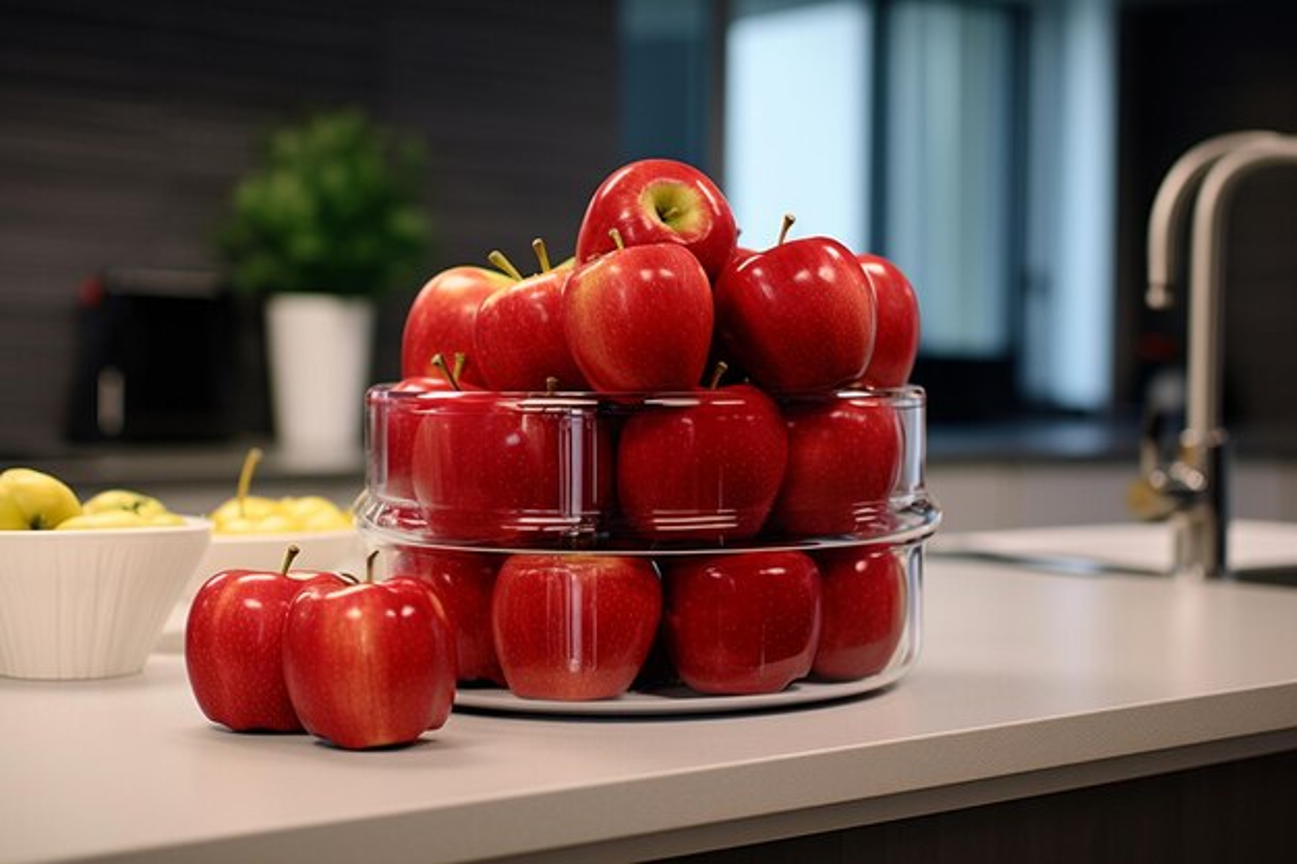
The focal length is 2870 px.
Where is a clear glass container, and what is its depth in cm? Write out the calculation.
Position in the image: (659, 539)
Edges: (357, 514), (920, 560)
Size in pixels = √((920 - 357)² + (560 - 514)²) = 565 px
True size ≈ 24.7 cm
Distance from the camera = focal length · true size / size in pixels = 2870 · 24.7 / 565 = 125.5 cm
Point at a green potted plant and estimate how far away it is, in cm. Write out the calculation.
Position in the image: (324, 262)
Edges: (303, 452), (340, 108)
Size in pixels = √((340 - 303)² + (452 - 108)²) = 346 px
True size ≈ 34.6 cm
Distance from the camera = focal length · true size / size in pixels = 2870 · 34.6 / 346 = 287.0 cm
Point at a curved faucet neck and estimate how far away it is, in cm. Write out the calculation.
Position in the image: (1179, 206)
Edges: (1148, 303), (1219, 135)
Size in pixels = √((1219 - 1148)² + (303 - 135)²) = 182 px
True size ≈ 11.3 cm
Distance from the camera = focal length · true size / size in pixels = 2870 · 11.3 / 182 = 178.2 cm
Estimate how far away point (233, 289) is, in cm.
288.8
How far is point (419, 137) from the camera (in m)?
3.048
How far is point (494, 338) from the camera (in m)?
1.269
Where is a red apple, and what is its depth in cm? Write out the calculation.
Position in the image: (510, 467)
Edges: (411, 465), (612, 471)
Size in pixels = √((612 - 411)² + (471 - 465)²) = 201 px
True size ≈ 8.7 cm
Distance from the camera = focal length · true size / size in pixels = 2870 · 8.7 / 201 = 124.2 cm
